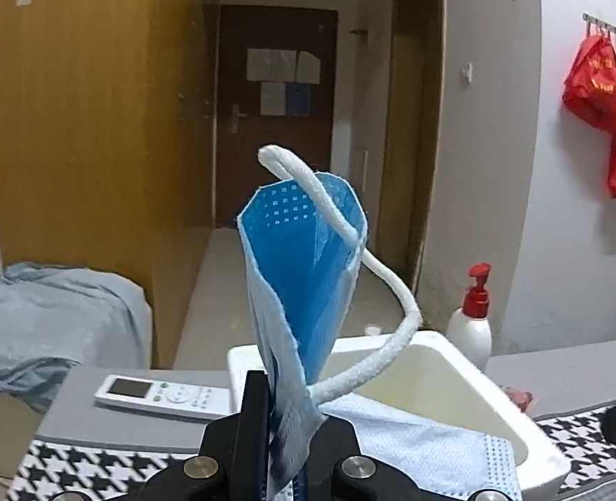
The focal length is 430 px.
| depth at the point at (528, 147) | 1.36 m |
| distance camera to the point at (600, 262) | 1.49 m |
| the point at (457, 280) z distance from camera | 1.89 m |
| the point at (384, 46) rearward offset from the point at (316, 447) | 2.72 m |
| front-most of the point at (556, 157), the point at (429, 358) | The point at (429, 358) |
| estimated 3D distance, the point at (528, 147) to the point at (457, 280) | 0.74 m |
